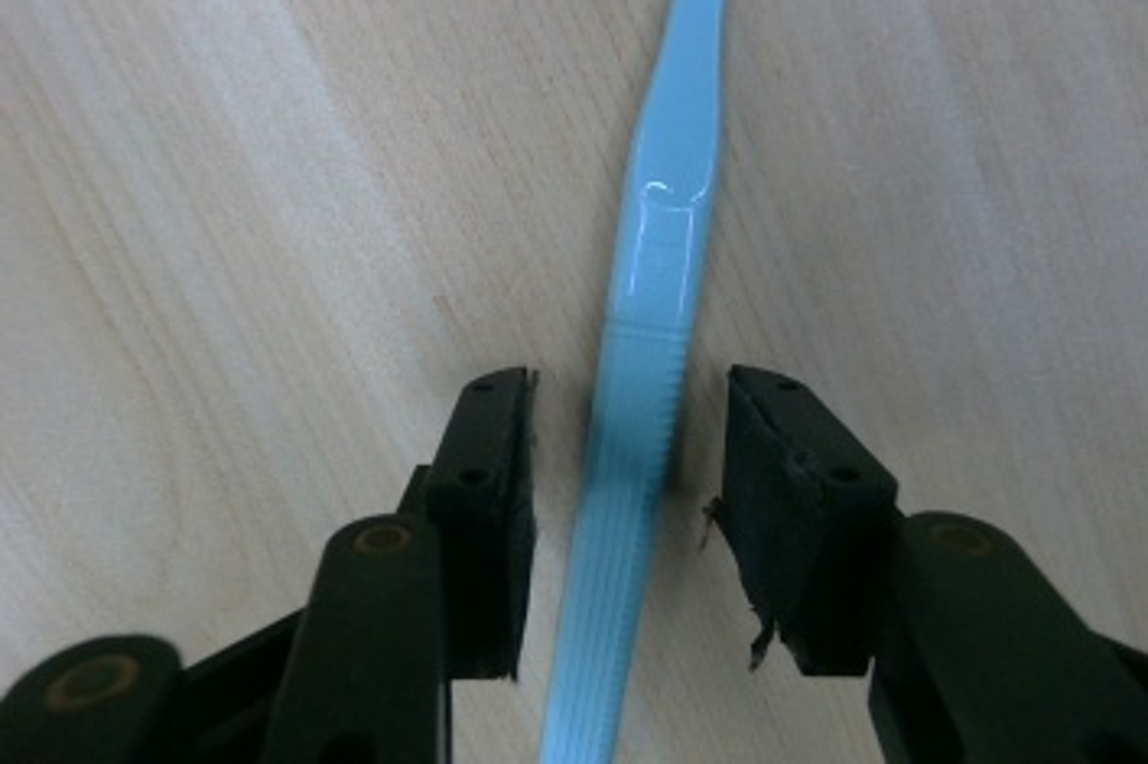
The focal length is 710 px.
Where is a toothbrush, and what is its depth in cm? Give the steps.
Position in the image: (668, 183)
Opposite edges: (599, 368), (680, 380)
Size in the image = sqrt((680 - 599)^2 + (380 - 368)^2) = 82 px
Physical size: about 1.2 cm
Distance = focal length * physical size / size in the image = 710 * 1.2 / 82 = 10.4 cm
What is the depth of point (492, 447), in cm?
7.6
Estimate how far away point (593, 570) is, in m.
0.115
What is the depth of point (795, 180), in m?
0.104
